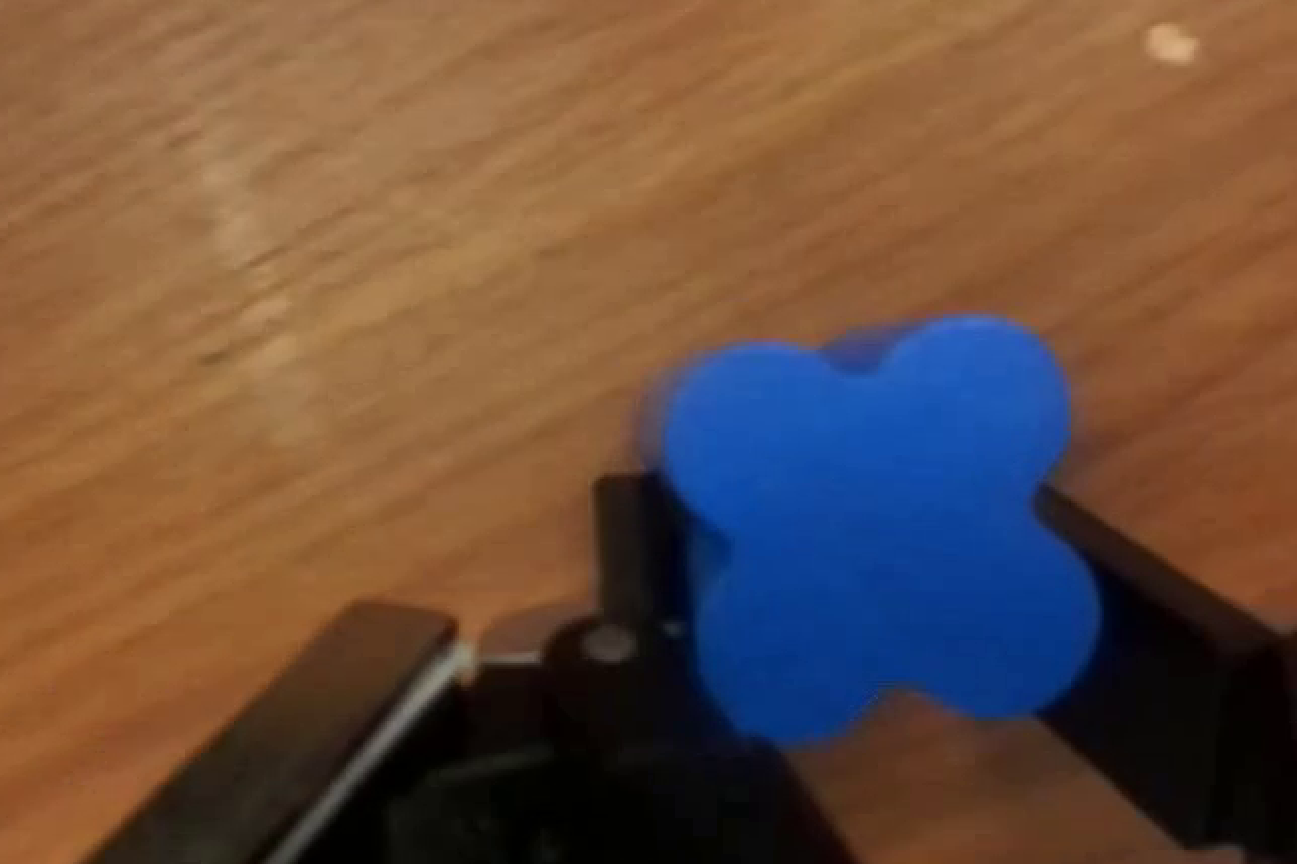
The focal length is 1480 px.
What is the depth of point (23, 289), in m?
0.185
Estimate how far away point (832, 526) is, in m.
0.137
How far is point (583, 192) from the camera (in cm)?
18.1
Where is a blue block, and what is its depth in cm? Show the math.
Pixel: (852, 458)
Edges: (689, 555), (1032, 510)
Apparent size = sqrt((1032 - 689)**2 + (555 - 510)**2) = 346 px
Real size ~ 3.2 cm
Depth = focal length * real size / apparent size = 1480 * 3.2 / 346 = 13.7 cm
